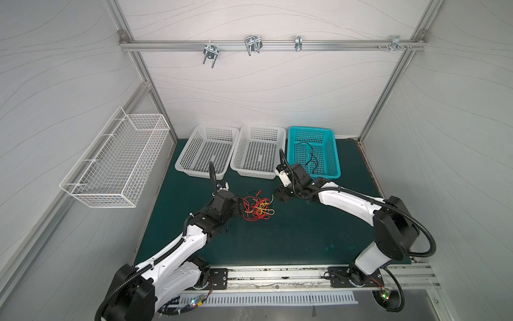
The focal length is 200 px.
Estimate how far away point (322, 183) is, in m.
0.64
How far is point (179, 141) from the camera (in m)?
1.25
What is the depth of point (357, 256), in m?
0.68
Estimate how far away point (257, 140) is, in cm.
122.5
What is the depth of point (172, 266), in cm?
47.4
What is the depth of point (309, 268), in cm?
78.9
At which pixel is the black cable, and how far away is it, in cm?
(313, 156), 115.9 cm
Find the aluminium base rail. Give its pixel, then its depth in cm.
(255, 275), 76.6 cm
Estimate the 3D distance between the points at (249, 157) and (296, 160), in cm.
27.3
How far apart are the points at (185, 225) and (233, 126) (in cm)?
74.4
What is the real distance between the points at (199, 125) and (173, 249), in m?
0.81
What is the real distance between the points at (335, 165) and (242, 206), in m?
0.53
